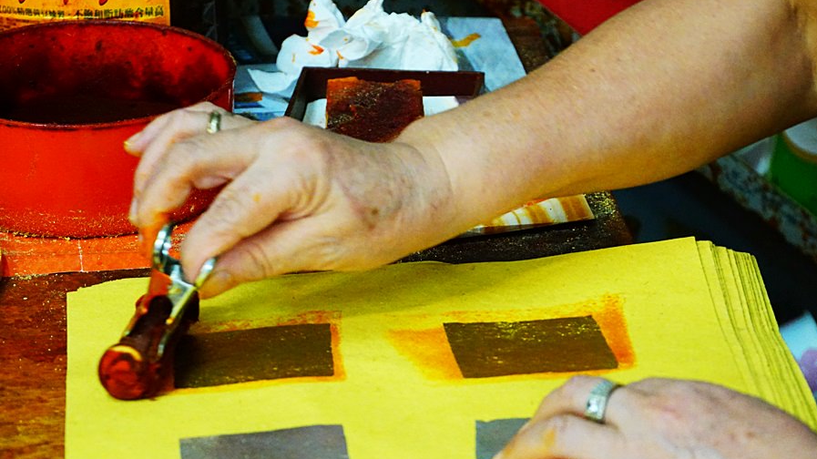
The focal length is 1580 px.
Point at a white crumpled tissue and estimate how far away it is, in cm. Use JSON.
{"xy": [359, 43], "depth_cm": 88.7}
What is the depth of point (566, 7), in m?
1.070
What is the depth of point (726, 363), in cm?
66.5
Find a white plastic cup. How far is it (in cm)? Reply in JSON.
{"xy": [814, 362], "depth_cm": 83.6}
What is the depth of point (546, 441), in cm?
59.5
